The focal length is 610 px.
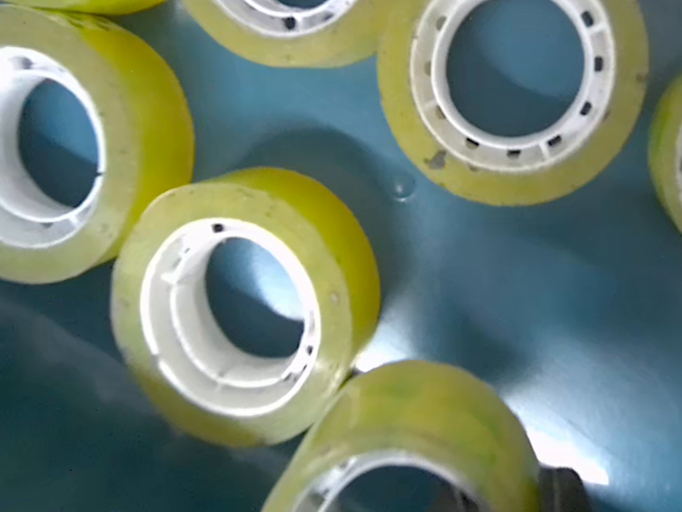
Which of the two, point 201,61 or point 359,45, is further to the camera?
point 201,61

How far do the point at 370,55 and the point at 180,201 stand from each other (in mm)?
43

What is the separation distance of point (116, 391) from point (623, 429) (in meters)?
0.11

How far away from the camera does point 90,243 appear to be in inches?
5.33

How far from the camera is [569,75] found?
0.11 m

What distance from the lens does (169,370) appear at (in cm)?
13.4

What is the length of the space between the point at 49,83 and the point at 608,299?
125 mm

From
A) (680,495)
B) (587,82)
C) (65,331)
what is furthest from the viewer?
(65,331)

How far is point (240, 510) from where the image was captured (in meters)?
0.15

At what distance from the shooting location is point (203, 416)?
0.13 m

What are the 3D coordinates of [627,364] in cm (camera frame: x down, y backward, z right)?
(2.2, -12.1, 5.9)

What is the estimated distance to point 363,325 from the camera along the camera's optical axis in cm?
12.6

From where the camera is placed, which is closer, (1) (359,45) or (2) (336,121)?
(1) (359,45)

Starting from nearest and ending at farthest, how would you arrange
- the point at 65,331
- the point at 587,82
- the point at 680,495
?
the point at 587,82 < the point at 680,495 < the point at 65,331

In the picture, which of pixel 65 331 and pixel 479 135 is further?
pixel 65 331

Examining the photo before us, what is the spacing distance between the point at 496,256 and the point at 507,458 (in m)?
0.05

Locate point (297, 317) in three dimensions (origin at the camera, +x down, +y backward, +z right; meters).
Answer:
(0.012, -0.145, -0.008)

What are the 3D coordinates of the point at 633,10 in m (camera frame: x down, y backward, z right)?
(-0.038, -0.089, 0.047)

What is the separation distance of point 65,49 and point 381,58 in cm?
5.9

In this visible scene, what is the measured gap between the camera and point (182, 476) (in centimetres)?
14.9

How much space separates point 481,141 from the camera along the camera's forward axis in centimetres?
10.6

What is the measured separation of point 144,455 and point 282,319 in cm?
3.7

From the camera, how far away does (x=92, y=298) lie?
160 mm
